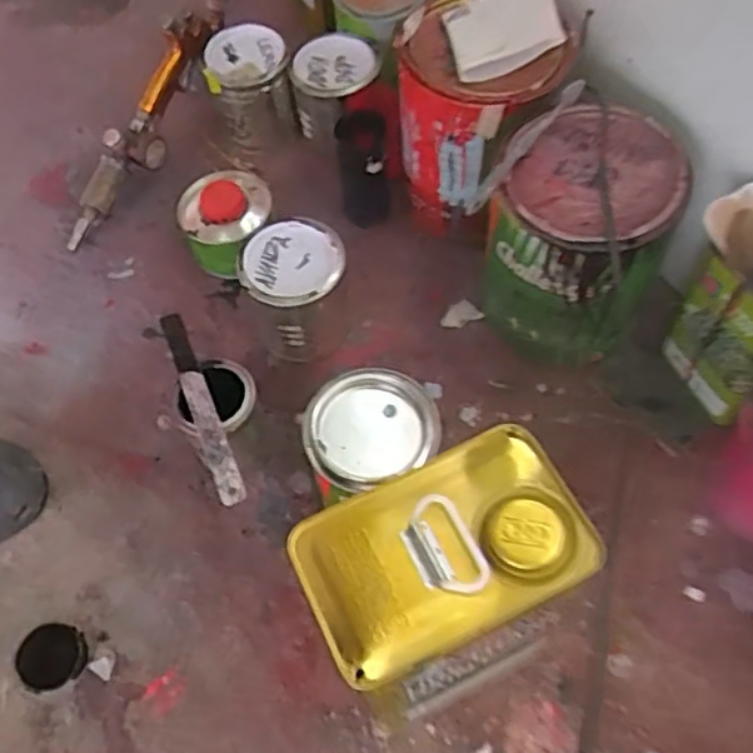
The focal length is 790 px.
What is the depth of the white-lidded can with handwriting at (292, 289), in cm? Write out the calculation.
Edges: (295, 217), (294, 362)
Real span: about 14.8 cm
Apparent span = sqrt((295 - 294)^2 + (362 - 217)^2) = 145 px
Depth = focal length * real span / apparent span = 790 * 14.8 / 145 = 80.6 cm
